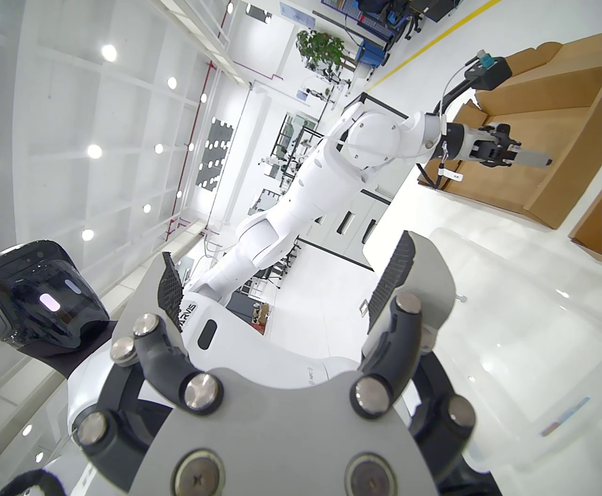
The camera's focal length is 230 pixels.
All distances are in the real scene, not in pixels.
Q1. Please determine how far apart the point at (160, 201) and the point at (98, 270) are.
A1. ~191.4 cm

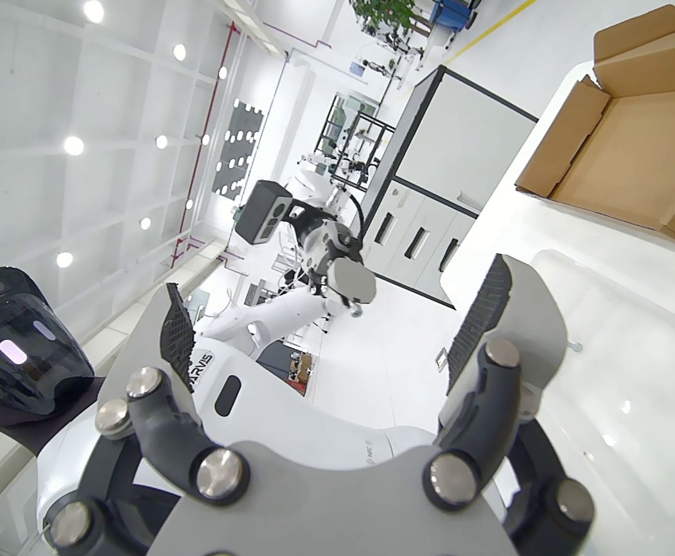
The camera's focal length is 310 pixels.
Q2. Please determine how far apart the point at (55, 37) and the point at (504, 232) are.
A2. ~403.6 cm

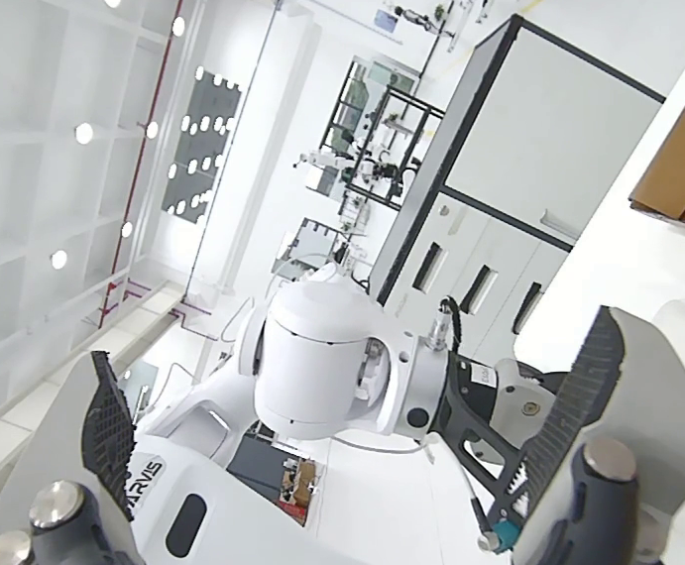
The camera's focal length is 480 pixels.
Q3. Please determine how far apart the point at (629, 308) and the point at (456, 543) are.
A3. ~253.3 cm

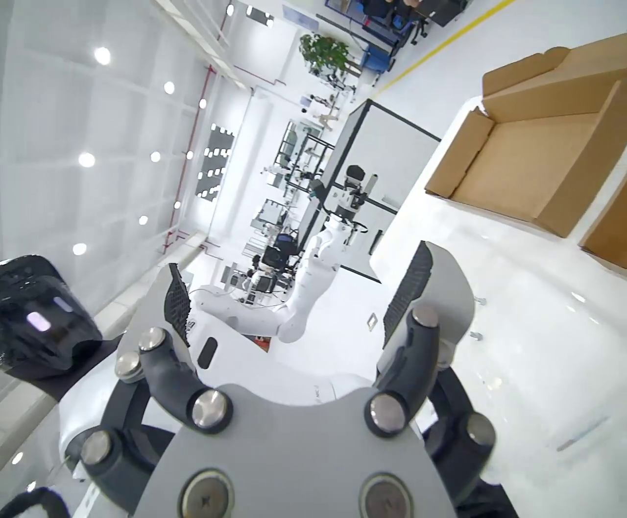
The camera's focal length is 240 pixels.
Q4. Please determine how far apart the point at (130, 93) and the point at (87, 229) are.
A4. ~217.6 cm

